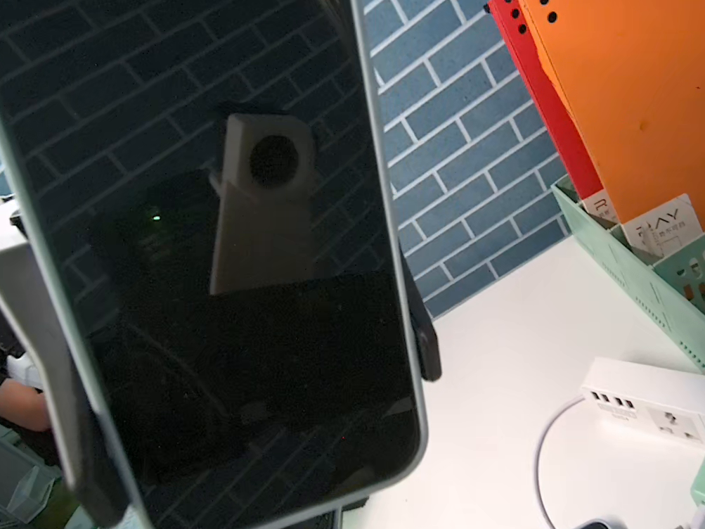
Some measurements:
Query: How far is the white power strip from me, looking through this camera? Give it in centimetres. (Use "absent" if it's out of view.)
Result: approx. 29.9 centimeters
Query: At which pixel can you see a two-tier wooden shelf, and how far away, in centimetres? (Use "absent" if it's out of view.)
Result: absent
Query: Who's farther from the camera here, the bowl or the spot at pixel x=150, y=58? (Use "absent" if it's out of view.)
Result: absent
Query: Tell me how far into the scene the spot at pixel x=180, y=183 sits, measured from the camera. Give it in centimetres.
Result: approx. 9.8 centimeters
